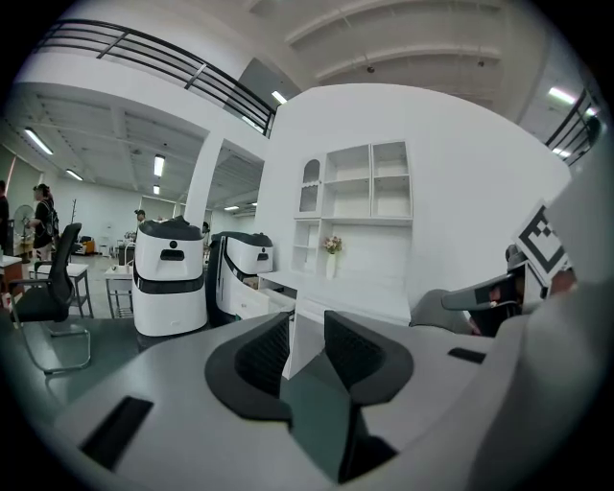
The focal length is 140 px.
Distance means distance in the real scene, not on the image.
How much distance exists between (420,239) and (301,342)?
45.73 inches

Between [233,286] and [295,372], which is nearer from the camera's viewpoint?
[295,372]

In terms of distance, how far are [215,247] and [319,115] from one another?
216.5 centimetres

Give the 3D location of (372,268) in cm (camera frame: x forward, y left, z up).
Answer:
(115.8, -56.0, -19.6)

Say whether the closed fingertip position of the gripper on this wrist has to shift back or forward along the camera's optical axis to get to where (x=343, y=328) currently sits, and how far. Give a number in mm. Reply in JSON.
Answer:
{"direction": "back", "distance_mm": 22}

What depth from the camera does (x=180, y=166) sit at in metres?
2.447

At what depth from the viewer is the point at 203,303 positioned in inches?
40.68

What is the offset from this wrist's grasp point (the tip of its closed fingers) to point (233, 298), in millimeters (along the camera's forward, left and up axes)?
(752, 487, -300)

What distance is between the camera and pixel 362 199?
1252 millimetres

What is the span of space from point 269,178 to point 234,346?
2352 millimetres

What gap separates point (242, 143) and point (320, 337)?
268.4cm

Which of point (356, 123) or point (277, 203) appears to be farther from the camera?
point (277, 203)

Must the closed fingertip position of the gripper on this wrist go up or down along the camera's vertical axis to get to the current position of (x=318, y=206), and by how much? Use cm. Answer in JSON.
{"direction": "up", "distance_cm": 38.2}

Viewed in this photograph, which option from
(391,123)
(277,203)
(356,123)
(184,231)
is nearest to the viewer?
(184,231)

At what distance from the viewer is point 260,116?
2.190m

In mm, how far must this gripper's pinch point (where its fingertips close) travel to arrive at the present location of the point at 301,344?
1062

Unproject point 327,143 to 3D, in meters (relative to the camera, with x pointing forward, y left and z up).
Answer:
(1.488, -0.247, 1.196)

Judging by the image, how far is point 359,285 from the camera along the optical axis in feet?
3.384

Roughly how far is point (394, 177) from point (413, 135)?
0.579 meters

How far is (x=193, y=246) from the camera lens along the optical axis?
0.906 metres

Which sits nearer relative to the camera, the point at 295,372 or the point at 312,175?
the point at 295,372

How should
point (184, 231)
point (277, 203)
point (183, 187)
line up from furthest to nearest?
1. point (183, 187)
2. point (277, 203)
3. point (184, 231)

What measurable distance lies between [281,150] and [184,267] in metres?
2.033

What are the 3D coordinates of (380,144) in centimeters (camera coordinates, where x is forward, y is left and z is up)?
(94.5, -58.7, 80.5)

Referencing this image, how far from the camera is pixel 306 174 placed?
4.337ft

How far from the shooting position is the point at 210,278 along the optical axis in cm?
141.8

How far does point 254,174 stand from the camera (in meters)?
3.164
